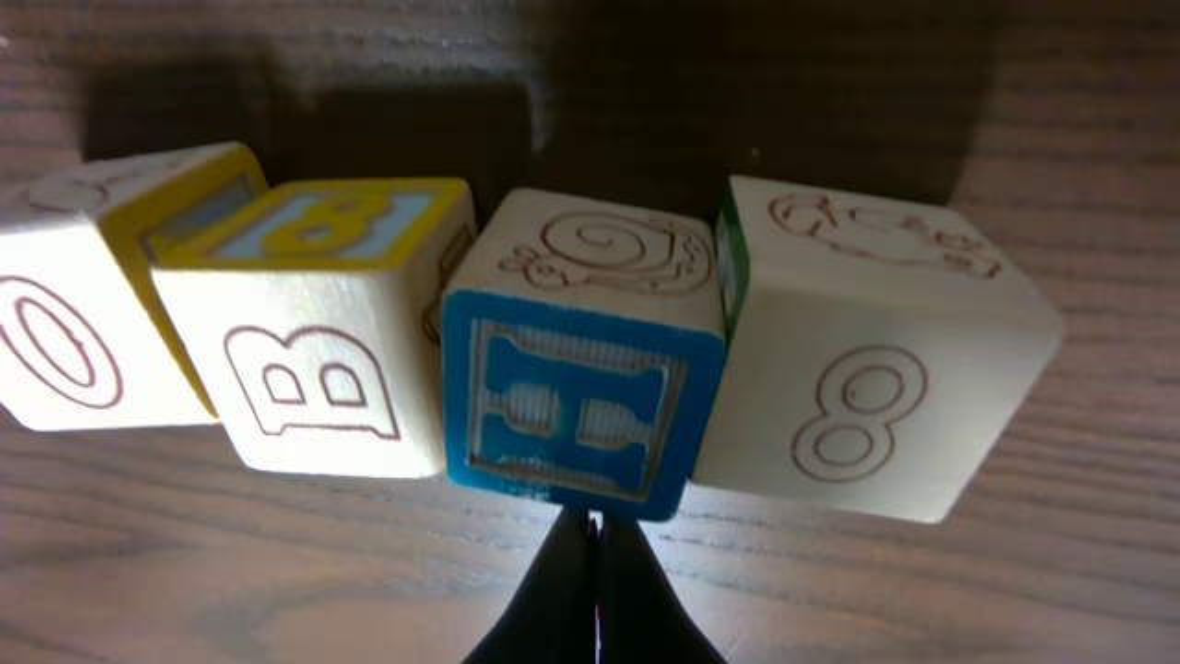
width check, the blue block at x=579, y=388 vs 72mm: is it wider No.
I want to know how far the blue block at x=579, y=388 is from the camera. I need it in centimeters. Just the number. 6.4
